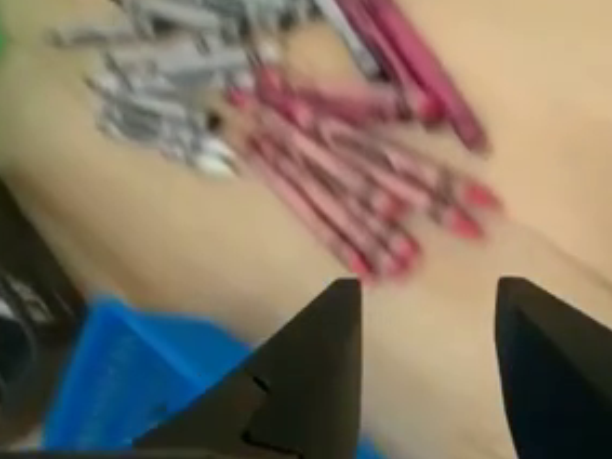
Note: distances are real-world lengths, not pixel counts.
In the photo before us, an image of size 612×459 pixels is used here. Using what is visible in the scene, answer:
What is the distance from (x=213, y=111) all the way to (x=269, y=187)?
4.7 centimetres

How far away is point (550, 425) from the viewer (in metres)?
0.083

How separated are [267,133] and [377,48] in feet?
0.202

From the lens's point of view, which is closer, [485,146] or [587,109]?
[587,109]

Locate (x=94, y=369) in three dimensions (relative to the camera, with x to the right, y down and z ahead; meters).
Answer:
(-0.086, 0.057, 0.301)

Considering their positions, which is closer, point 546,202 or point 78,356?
point 546,202

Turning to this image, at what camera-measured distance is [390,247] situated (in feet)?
0.898

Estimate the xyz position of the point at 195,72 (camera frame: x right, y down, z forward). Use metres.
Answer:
(-0.050, -0.073, 0.326)

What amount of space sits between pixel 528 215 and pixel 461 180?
0.091 ft

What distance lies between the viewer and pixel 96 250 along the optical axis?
374mm

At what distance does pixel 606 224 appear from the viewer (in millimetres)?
236

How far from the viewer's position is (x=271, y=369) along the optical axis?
0.245 feet

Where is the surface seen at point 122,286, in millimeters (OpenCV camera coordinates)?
(-91, 28, 364)

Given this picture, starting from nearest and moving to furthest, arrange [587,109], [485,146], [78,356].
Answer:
1. [587,109]
2. [485,146]
3. [78,356]

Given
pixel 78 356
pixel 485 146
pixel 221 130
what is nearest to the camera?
pixel 485 146

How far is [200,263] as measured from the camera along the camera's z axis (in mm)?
336

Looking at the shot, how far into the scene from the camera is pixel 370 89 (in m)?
0.275

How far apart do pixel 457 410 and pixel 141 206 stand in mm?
183

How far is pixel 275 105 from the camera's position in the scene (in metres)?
0.301

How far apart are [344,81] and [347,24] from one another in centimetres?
2.3

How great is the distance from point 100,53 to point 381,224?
0.189 metres

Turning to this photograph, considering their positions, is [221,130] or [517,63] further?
[221,130]

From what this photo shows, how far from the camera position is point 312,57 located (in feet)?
0.984
